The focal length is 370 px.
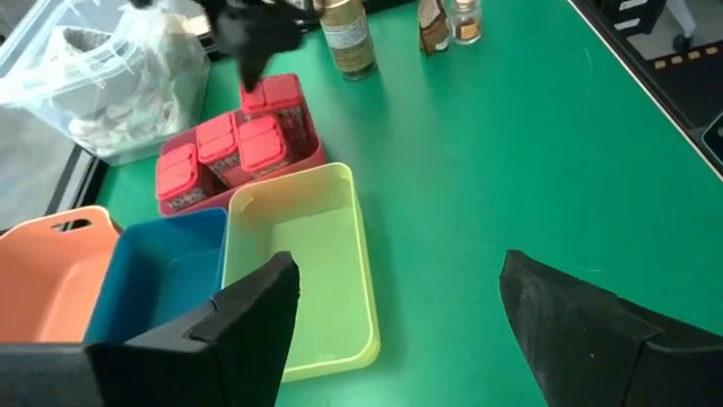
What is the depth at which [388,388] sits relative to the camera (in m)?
0.320

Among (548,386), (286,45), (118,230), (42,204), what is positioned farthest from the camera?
(42,204)

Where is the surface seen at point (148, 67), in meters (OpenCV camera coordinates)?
(-0.273, -0.178, 0.457)

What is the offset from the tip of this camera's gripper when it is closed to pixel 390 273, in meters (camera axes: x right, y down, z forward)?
(0.016, 0.048, 0.270)

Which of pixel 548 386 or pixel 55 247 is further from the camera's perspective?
pixel 55 247

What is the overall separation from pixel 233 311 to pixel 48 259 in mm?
514

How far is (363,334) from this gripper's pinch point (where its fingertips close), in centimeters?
25.8

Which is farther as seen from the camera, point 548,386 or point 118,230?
point 118,230

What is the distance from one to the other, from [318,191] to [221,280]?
0.138m

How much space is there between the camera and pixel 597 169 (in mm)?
389

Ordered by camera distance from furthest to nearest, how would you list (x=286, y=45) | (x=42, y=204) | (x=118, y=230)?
(x=42, y=204) > (x=118, y=230) > (x=286, y=45)

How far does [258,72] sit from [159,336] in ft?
0.911

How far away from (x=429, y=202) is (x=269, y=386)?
0.350m

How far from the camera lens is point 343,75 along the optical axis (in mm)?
573

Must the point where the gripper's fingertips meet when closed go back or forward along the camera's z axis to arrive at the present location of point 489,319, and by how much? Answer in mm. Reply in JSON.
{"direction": "forward", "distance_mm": 224}

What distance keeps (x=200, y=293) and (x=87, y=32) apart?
0.334 m

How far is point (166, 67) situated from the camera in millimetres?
501

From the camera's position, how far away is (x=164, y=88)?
1.619ft

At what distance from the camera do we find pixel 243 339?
68 millimetres

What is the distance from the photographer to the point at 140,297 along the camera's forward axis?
390 millimetres

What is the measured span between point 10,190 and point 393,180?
9.622 ft

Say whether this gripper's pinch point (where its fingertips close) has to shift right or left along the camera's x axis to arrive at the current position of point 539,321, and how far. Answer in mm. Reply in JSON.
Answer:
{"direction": "right", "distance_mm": 30}

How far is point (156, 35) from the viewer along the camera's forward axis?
19.12 inches

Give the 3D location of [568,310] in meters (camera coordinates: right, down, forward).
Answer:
(0.041, 0.021, 0.074)

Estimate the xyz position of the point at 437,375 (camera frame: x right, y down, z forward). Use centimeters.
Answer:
(6.3, 14.6, 31.7)

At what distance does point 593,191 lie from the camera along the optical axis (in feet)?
1.231

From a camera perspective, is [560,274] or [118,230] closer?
[560,274]
